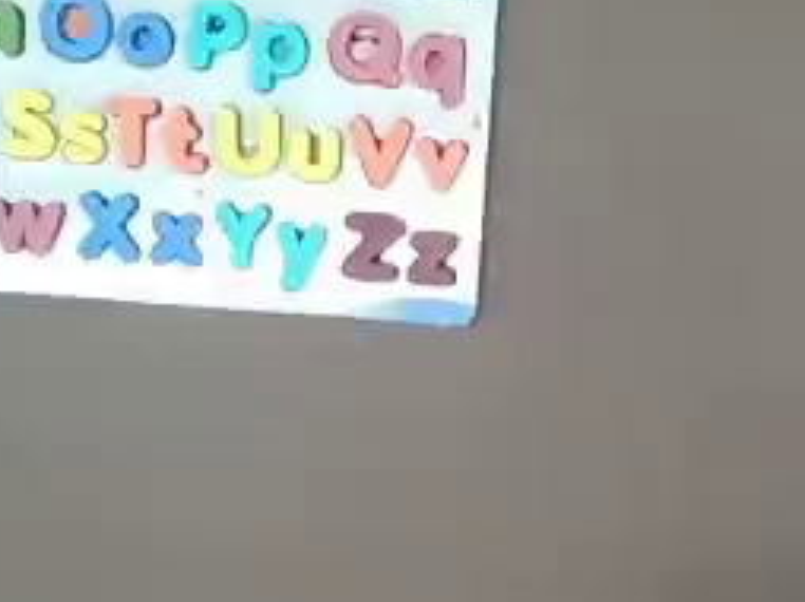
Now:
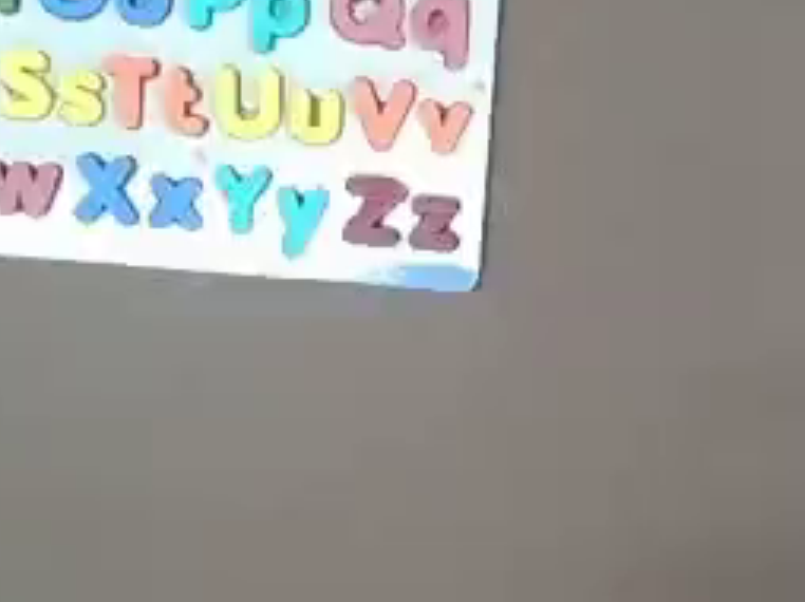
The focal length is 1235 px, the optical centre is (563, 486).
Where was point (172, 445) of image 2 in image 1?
[173, 478]
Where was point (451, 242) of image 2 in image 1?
[448, 277]
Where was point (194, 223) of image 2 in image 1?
[195, 259]
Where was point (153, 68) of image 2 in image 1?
[155, 107]
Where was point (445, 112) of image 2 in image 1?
[442, 149]
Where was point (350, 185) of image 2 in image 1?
[348, 221]
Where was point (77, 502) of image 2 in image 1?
[79, 535]
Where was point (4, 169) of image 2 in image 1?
[9, 208]
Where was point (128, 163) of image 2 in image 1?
[130, 201]
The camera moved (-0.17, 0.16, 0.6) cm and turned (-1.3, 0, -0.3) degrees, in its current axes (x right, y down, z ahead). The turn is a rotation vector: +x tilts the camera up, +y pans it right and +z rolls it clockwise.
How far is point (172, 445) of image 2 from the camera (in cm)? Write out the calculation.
Same point in image 1: (173, 478)
Lens distortion: small
Without the rotation = (173, 478) rotated by (1.3, 0, 0.3) degrees = (173, 448)
Disparity in y = 448 − 445 = 3 px, too small to triangulate
Depth ≈ 61.7 cm
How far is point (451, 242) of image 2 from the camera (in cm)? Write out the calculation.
Same point in image 1: (448, 277)
Lens distortion: small
Without the rotation = (448, 277) rotated by (1.3, 0, 0.3) degrees = (449, 247)
Disparity in y = 247 − 242 = 5 px, too small to triangulate
Depth ≈ 59.7 cm
